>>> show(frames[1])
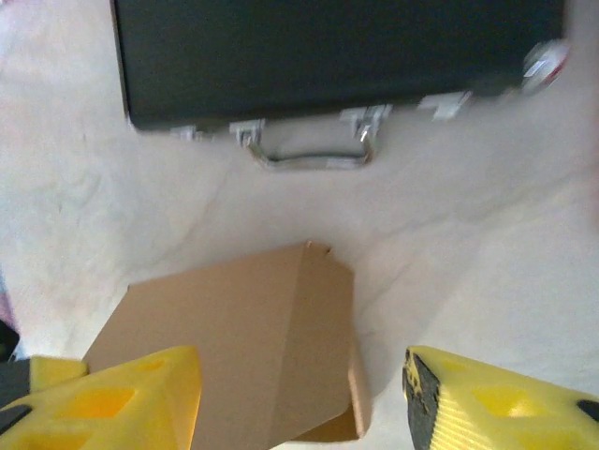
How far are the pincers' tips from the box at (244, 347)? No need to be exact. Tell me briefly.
143mm.
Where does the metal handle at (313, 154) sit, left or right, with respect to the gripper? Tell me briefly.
Right.
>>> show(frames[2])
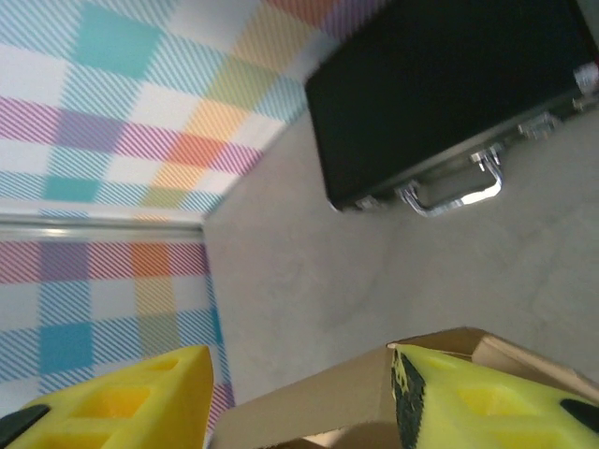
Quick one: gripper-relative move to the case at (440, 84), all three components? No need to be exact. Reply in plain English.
140mm to the right, 38mm up and 318mm forward in the hand's frame.
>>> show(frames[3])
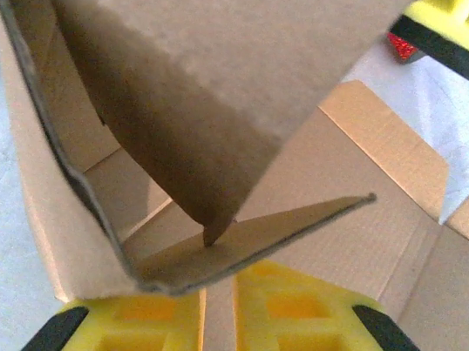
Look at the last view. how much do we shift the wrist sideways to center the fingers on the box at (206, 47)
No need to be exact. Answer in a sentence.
It comes to 2mm to the left.
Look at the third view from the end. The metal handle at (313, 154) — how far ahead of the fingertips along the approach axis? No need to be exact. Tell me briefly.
213mm more.
